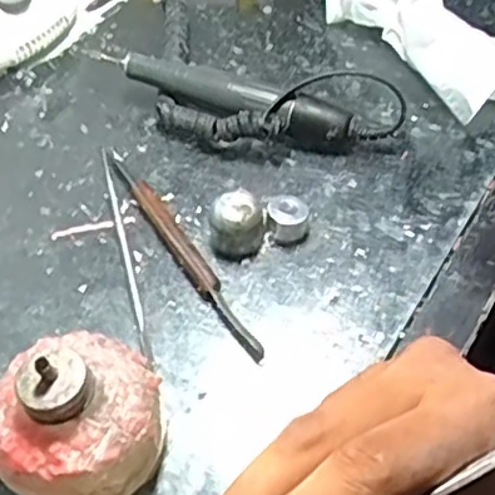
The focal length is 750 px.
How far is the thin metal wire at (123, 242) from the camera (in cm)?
43.2
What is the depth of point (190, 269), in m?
0.42
